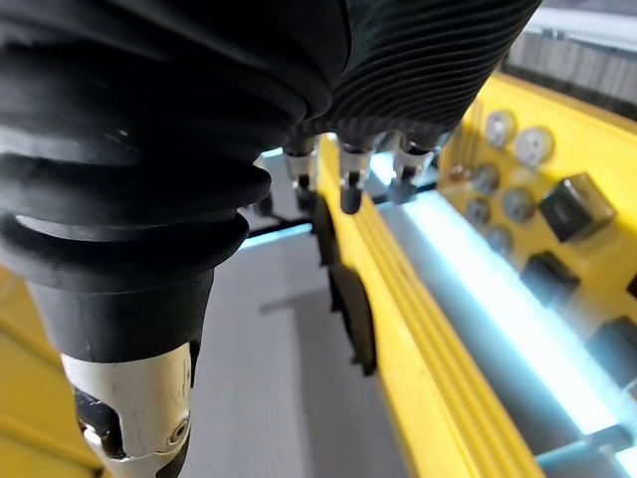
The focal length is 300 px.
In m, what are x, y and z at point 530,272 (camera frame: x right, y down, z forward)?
(0.528, 0.049, 0.717)

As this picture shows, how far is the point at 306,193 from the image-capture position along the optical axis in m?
0.17

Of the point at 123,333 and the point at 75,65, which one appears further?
the point at 123,333

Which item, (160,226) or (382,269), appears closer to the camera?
(160,226)

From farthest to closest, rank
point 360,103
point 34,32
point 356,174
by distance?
point 356,174
point 360,103
point 34,32

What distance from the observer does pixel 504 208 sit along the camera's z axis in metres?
0.78

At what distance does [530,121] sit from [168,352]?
83.8cm

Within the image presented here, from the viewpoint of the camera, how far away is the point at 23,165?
0.04 metres

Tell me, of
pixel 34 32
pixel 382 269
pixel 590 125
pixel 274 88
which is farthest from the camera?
pixel 590 125

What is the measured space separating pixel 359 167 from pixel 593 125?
24.58 inches

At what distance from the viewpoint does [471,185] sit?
922mm

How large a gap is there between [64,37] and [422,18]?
7.0cm

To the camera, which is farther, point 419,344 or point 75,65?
point 419,344

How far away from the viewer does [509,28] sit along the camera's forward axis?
0.239ft

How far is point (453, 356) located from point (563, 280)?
0.53 meters

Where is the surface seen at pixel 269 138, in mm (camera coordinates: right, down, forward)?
(-9, -24, 64)

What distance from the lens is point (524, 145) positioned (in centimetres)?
66.0

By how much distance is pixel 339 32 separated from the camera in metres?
0.06

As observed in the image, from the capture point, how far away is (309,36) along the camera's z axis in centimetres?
5.3

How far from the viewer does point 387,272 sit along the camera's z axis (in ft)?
1.28

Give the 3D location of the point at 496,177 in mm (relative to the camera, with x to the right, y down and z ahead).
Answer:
(499, -198, 804)

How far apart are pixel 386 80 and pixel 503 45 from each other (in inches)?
1.19

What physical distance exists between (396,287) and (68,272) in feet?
1.17
